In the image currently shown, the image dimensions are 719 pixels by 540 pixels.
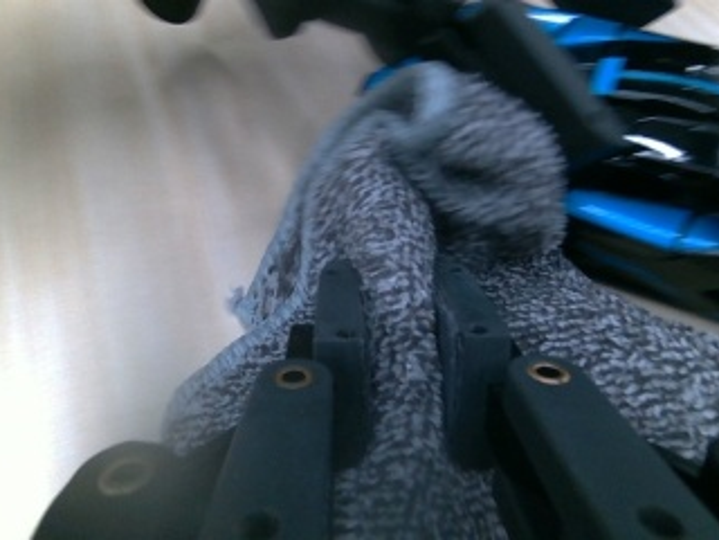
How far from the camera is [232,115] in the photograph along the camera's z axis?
0.166 metres

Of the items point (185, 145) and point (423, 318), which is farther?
point (185, 145)

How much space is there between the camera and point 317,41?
0.179 metres

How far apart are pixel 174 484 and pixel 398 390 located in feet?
0.110

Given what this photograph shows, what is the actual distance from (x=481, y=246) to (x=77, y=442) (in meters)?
0.107

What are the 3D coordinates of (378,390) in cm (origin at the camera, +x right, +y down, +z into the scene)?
(0.3, 1.8, 7.4)

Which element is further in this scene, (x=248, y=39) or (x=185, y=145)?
(x=248, y=39)

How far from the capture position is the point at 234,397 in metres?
0.082

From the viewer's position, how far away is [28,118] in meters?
0.178

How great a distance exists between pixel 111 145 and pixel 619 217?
6.17 inches

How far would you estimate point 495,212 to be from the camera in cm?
9.2

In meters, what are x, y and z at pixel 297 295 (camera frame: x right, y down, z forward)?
(-0.012, 0.005, 0.096)

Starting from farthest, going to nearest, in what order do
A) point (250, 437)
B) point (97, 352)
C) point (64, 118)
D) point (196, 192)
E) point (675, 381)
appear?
point (64, 118)
point (196, 192)
point (97, 352)
point (675, 381)
point (250, 437)

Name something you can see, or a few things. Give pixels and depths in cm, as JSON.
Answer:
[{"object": "grey knitted cloth", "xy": [412, 293], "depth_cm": 8.1}]

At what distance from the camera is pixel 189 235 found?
0.144 m

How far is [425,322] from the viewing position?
0.079m

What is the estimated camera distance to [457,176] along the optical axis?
0.091m

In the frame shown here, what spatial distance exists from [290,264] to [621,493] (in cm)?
7.2
